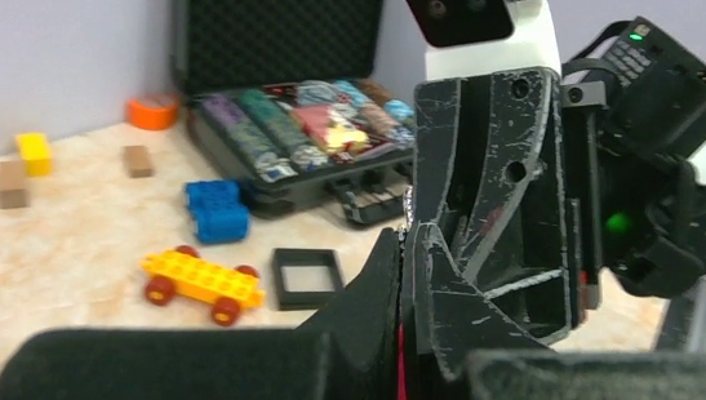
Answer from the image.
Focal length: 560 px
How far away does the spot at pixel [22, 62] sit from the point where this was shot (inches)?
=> 24.9 in
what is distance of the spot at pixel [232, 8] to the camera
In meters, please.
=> 0.732 m
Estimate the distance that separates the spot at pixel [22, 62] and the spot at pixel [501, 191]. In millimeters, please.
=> 621 mm
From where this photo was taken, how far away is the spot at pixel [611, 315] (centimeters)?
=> 68.2 cm
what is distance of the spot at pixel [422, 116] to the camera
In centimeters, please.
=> 21.5 cm
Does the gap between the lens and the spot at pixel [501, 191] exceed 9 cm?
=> yes
